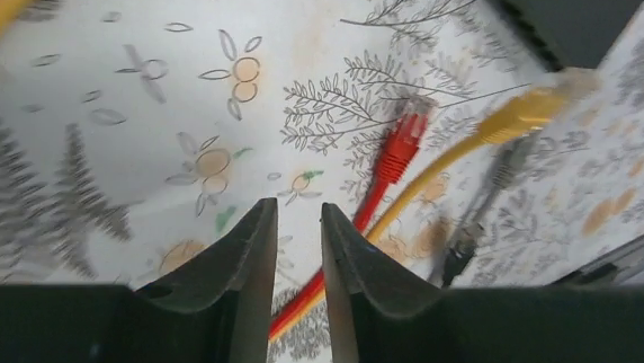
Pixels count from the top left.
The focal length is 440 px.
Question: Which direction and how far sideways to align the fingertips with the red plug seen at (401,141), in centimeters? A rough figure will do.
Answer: right by 5

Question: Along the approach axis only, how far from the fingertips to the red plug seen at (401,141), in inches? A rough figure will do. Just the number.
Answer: 2

